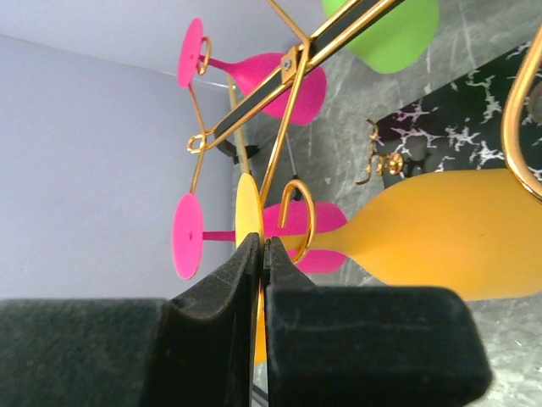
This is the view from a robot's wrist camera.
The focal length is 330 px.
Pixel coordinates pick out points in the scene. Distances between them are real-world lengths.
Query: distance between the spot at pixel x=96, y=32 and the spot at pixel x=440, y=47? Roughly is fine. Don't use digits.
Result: Fifty-eight centimetres
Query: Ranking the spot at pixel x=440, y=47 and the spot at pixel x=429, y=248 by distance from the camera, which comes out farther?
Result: The spot at pixel x=440, y=47
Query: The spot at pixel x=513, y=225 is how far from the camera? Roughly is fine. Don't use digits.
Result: Sixteen centimetres
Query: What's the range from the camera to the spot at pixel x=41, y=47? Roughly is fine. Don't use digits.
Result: Sixty-three centimetres
